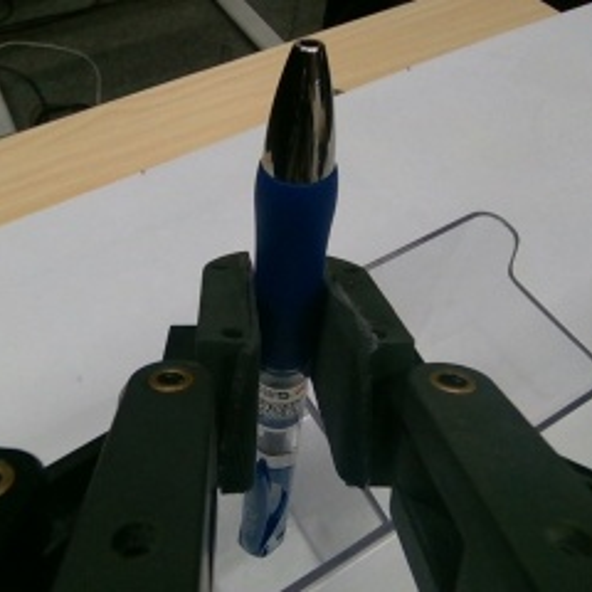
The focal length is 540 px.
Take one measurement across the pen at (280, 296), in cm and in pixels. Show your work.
Actual size ≈ 1.2 cm
Edge pixels: (257, 294), (320, 302)
Size in pixels = √((320 − 257)² + (302 − 294)²) = 64 px
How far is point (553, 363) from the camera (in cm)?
16.6
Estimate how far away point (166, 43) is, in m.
1.491
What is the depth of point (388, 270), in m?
0.162
